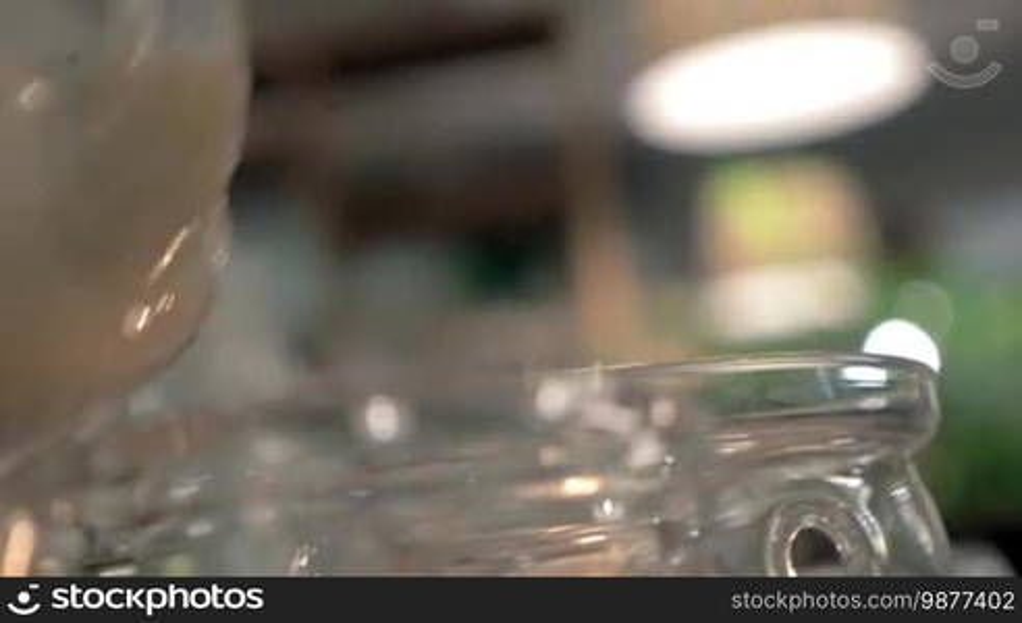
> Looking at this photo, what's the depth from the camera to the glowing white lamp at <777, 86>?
120.3 in
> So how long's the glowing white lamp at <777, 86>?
13.4 in
